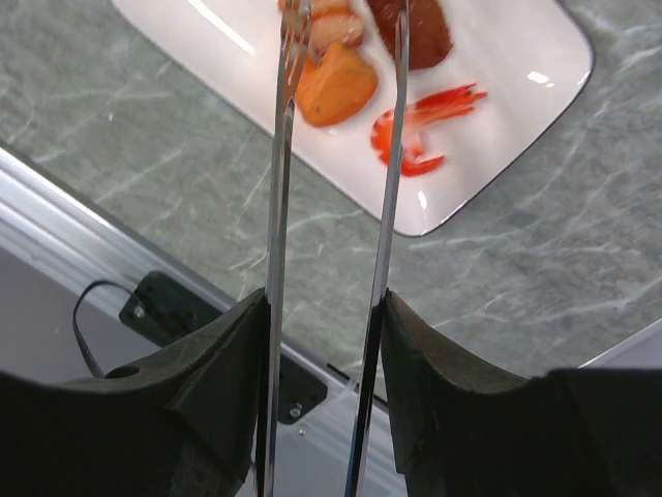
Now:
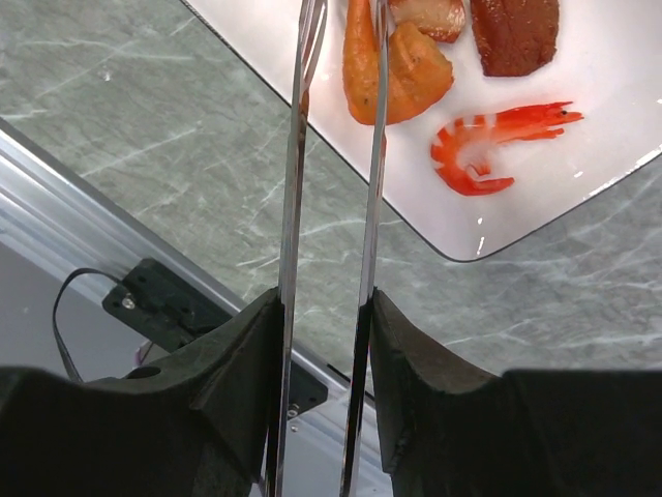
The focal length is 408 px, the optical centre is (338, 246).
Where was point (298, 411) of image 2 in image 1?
[301, 411]
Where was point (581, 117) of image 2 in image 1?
[486, 94]
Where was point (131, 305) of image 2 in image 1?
[142, 313]
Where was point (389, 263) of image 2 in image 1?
[359, 252]
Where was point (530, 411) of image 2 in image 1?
on the gripper
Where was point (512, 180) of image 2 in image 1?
[443, 157]
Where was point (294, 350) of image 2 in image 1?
[290, 349]
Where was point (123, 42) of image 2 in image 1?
[120, 88]
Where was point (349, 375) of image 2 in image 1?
[347, 372]
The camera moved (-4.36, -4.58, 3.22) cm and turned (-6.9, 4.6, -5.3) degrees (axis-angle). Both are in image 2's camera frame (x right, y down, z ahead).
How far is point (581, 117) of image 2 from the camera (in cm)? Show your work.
Same point in image 1: (486, 94)
Lens distortion: small
With the camera's turn undone = (486, 94) rotated by (6.9, -4.6, 5.3) degrees = (472, 54)
Shift in x = 472 - 581 = -109 px
Pixels from centre = 472 - 338 = 134 px
Depth = (focal length * move right - pixels from centre * move ahead) / shift = (408 * (-4.36) - 134 * 3.22) / (-109) = (-1778.88 - 431.48) / (-109) = -2210.36 / (-109) = 20.3 cm
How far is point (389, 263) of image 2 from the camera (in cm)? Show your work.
Same point in image 1: (359, 252)
Lens distortion: small
With the camera's turn undone = (359, 252) rotated by (6.9, -4.6, 5.3) degrees = (328, 203)
Shift in x = 328 - 389 = -61 px
Pixels from centre = 328 - 338 = -10 px
Depth = (focal length * move right - pixels from centre * move ahead) / shift = (408 * (-4.36) - (-10) * 3.22) / (-61) = (-1778.88 - (-32.2)) / (-61) = -1746.68 / (-61) = 28.6 cm
